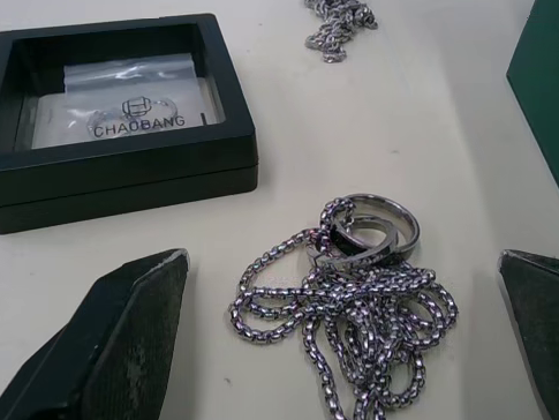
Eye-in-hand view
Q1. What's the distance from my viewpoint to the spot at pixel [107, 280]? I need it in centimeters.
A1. 7.6

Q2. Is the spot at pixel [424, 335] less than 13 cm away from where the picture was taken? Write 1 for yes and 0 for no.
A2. 1

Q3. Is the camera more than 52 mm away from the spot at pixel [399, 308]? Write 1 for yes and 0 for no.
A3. 1

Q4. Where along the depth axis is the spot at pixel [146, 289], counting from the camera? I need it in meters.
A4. 0.077

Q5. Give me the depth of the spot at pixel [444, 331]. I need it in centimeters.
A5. 9.6

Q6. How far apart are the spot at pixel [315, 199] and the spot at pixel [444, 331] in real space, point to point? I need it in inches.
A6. 1.9

